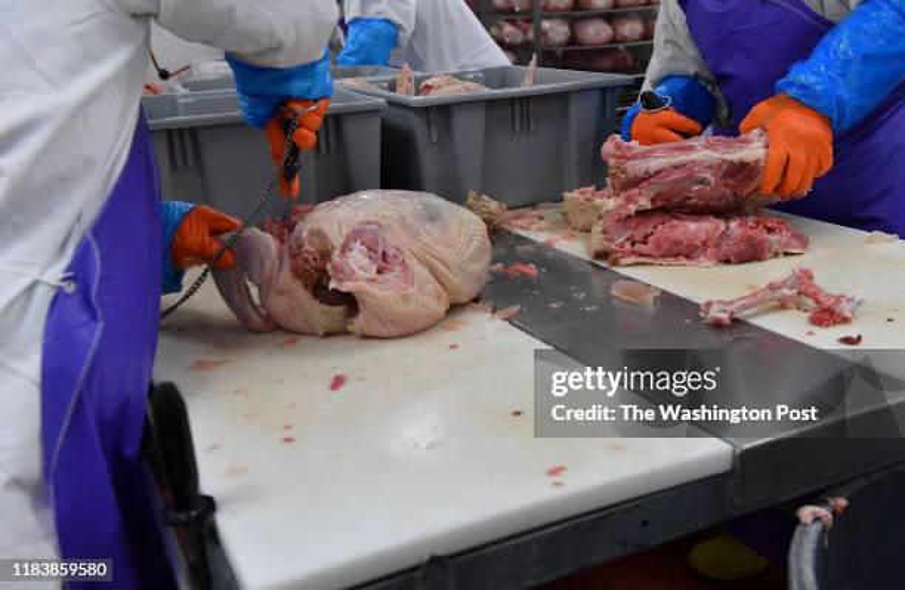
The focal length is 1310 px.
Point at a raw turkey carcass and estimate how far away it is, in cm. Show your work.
Location: (360, 265)
Edge pixels: (218, 286), (490, 247)
Size in pixels = sqrt((490 - 218)^2 + (286 - 247)^2) = 275 px
True size: about 39.6 cm
Distance = focal length * true size / size in pixels = 1310 * 39.6 / 275 = 188.6 cm
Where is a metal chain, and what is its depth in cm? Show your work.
Location: (253, 213)
Edge pixels: (163, 320), (317, 102)
Size in pixels = sqrt((317 - 163)^2 + (320 - 102)^2) = 267 px
True size: about 38.1 cm
Distance = focal length * true size / size in pixels = 1310 * 38.1 / 267 = 186.9 cm
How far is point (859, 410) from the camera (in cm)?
157.7
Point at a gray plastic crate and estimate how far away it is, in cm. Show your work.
Location: (502, 135)
Edge pixels: (383, 147), (614, 123)
Size in pixels = sqrt((614 - 383)^2 + (147 - 123)^2) = 232 px
True size: about 43.4 cm
Distance = focal length * true size / size in pixels = 1310 * 43.4 / 232 = 245.1 cm
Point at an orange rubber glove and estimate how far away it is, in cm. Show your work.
Location: (791, 145)
Edge pixels: (780, 95), (803, 194)
Size in pixels = sqrt((803 - 780)^2 + (194 - 95)^2) = 102 px
True size: about 16.3 cm
Distance = focal length * true size / size in pixels = 1310 * 16.3 / 102 = 209.3 cm
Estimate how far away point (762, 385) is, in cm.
164.3
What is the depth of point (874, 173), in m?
2.275
